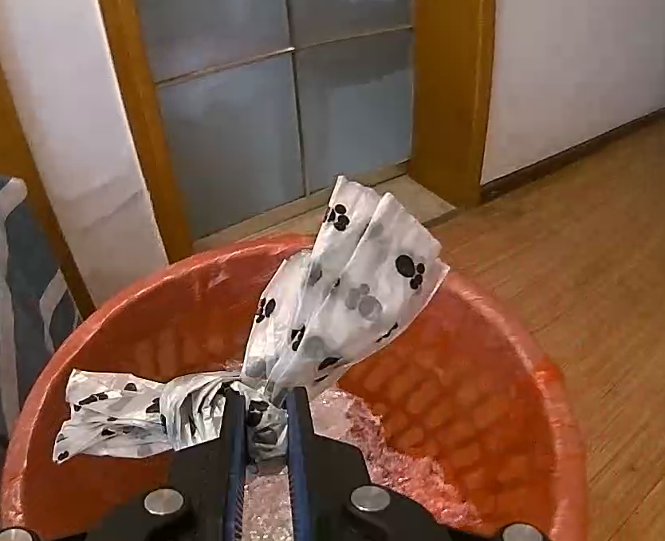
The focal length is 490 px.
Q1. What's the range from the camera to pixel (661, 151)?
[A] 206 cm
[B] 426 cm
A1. A

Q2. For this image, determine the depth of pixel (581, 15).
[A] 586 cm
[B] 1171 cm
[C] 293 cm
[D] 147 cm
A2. D

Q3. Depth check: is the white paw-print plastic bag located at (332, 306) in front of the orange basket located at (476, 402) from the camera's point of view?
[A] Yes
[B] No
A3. A

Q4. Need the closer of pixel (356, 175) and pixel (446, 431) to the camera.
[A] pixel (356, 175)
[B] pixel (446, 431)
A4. B

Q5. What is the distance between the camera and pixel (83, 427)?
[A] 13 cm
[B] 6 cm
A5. A

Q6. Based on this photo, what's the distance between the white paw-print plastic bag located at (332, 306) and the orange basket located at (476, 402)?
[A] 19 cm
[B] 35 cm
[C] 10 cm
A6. A

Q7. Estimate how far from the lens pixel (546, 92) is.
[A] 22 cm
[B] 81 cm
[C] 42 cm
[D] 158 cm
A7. D

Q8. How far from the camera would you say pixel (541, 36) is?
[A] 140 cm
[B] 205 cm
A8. A

